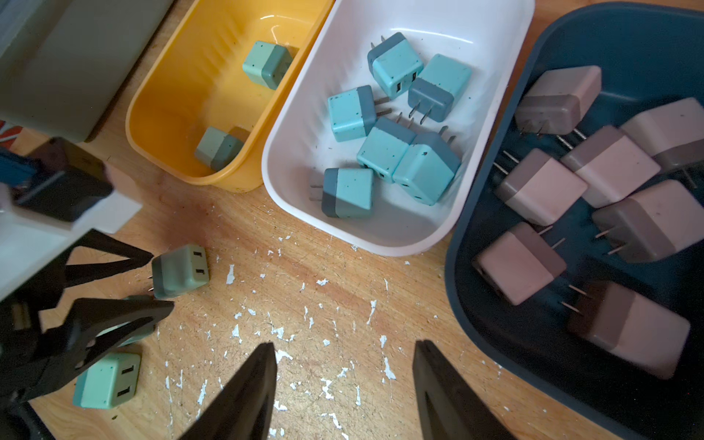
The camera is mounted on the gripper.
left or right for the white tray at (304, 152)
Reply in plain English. The white tray at (304, 152) lies to the gripper's left.
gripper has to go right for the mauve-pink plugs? yes
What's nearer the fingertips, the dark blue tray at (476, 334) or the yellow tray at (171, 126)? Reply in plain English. Relative to the fingertips, the closer of the dark blue tray at (476, 334) and the yellow tray at (171, 126) is the dark blue tray.
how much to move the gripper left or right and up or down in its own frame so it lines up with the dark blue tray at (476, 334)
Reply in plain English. To line the gripper up with the dark blue tray at (476, 334) in its own frame, it should move 3.0 inches to the right and 1.4 inches down.
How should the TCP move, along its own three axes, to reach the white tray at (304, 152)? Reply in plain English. The TCP reaches the white tray at (304, 152) after a tool-frame translation of 1.7 inches to the left, 1.0 inches up and 7.8 inches forward.
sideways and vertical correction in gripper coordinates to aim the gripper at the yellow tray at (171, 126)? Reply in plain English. Aligning the claw with the yellow tray at (171, 126) in gripper coordinates takes 8.3 inches to the left and 1.7 inches up.
